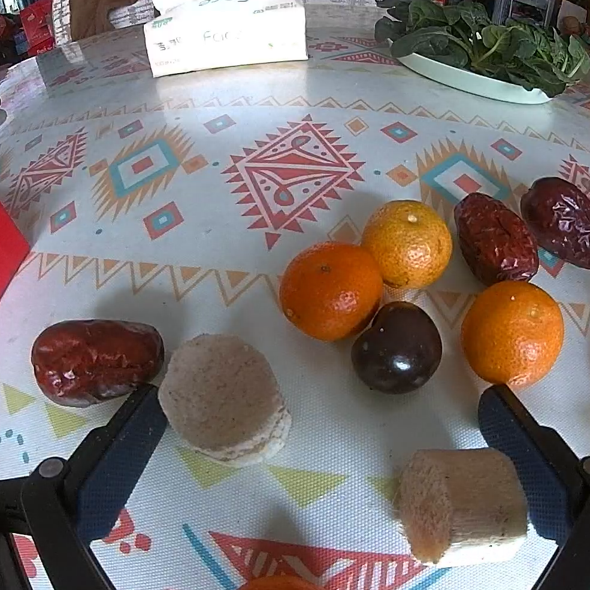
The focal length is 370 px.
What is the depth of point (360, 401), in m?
0.11
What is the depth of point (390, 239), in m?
0.12
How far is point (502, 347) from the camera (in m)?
0.10
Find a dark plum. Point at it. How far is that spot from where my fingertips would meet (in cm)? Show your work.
Where the fingertips would meet: at (323, 376), depth ≈ 13.1 cm
Dark plum: at (396, 348), depth ≈ 10.2 cm
Forward = object depth - fingertip depth = 10.2 - 13.1 = -2.9 cm
Right of the fingertips ≈ 2.1 cm
Down from the fingertips ≈ -1.6 cm
Total distance = √(forward² + right² + down²) = √((-2.9)² + 2.1² + (-1.6)²) = 3.9 cm
